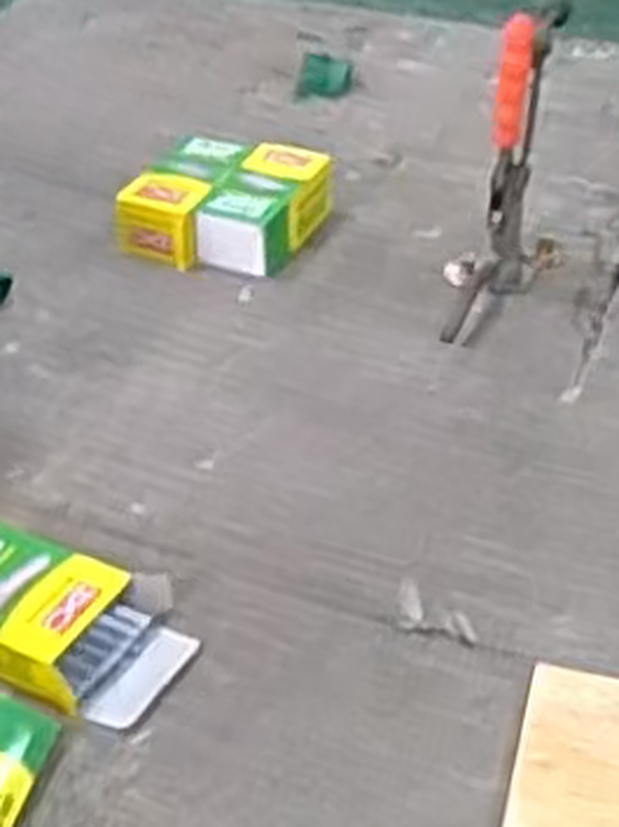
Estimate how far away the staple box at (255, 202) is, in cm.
109.9
